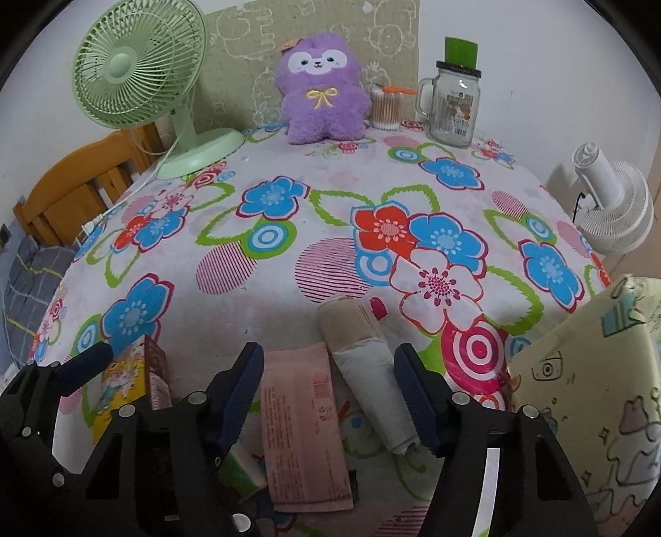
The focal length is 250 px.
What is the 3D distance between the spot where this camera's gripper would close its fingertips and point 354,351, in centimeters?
1.2

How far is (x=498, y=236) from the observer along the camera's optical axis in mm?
196

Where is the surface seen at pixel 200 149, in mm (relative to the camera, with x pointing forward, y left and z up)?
(332, 206, 216)

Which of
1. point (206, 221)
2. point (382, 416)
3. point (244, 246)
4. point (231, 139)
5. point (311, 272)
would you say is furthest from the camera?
point (231, 139)

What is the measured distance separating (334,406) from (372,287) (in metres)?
0.083

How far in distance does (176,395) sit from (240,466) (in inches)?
2.79

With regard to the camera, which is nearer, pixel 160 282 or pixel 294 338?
pixel 294 338

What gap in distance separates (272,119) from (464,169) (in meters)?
0.373

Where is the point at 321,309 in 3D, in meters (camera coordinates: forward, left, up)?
(0.152, 0.004, -0.016)

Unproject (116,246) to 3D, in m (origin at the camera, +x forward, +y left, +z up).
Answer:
(0.229, 0.259, 0.044)

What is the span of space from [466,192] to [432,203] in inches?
2.29

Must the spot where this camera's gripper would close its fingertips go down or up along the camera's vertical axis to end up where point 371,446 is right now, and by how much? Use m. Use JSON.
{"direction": "down", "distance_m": 0.046}

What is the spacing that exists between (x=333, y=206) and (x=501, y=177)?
0.247m

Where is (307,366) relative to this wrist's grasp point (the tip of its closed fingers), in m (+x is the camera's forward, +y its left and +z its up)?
(0.003, 0.012, -0.009)

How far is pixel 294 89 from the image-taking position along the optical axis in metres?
0.293

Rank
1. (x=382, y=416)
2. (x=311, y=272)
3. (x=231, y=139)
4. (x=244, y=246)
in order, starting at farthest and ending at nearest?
(x=231, y=139) → (x=244, y=246) → (x=311, y=272) → (x=382, y=416)

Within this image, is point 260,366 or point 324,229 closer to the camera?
point 260,366

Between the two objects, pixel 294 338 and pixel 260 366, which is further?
pixel 294 338

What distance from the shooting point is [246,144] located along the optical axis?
1.206 ft

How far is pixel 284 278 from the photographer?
180 mm

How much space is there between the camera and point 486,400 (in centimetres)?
11.5

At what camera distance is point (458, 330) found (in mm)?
145

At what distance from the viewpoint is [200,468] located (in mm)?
46

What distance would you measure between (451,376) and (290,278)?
12.5cm

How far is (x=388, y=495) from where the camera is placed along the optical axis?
9.1 cm

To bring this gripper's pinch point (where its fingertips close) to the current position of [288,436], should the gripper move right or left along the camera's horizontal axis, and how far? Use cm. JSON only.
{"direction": "left", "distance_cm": 2.0}

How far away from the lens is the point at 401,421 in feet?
0.322
